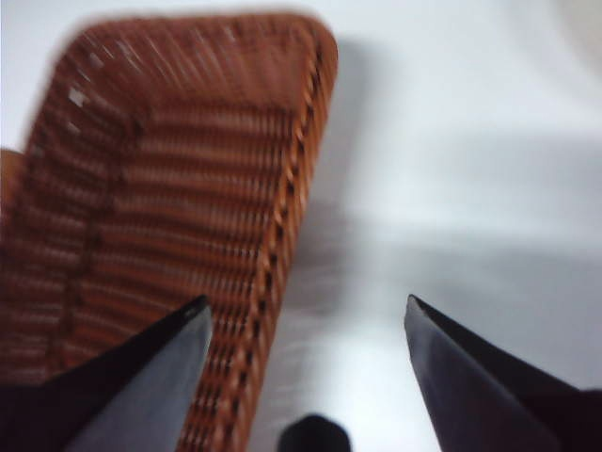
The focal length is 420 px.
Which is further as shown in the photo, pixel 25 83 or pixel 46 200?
pixel 25 83

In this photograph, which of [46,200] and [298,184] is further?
[46,200]

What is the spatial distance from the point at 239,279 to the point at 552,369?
0.171m

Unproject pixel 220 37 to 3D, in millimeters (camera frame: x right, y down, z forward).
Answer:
(-49, -106, 240)

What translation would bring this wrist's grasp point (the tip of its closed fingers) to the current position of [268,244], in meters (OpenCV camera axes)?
(-0.020, -0.016, 0.075)

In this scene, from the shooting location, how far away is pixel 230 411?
199mm

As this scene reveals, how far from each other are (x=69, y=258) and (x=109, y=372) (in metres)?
0.239

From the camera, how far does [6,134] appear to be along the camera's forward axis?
1.224ft

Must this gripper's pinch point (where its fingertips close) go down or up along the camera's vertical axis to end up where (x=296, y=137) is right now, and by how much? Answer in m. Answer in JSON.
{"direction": "up", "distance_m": 0.070}

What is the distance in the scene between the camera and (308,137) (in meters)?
0.214

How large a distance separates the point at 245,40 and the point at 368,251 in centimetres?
13.6

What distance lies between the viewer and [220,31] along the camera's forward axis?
0.236 metres

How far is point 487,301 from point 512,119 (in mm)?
99

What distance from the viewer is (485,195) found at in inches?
8.89

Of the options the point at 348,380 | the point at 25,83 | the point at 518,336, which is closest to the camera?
the point at 518,336

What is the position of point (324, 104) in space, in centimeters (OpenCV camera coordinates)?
(0.8, -6.2, 21.9)

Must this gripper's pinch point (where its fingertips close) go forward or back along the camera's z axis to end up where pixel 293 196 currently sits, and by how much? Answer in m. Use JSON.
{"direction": "forward", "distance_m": 0.079}

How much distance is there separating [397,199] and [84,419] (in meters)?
0.199

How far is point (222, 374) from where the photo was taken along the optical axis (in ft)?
0.831

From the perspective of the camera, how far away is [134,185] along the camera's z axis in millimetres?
302

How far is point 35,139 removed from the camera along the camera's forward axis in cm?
26.9

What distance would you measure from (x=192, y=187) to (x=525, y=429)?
247 mm

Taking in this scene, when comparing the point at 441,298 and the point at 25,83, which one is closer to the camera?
the point at 441,298

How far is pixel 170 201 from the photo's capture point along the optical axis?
0.288 m

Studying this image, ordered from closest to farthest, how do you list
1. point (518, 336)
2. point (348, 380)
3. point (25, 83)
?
point (518, 336) → point (348, 380) → point (25, 83)

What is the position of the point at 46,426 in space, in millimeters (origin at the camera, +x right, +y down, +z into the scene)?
(-36, 28, 59)

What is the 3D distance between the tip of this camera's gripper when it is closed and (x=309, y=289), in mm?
114
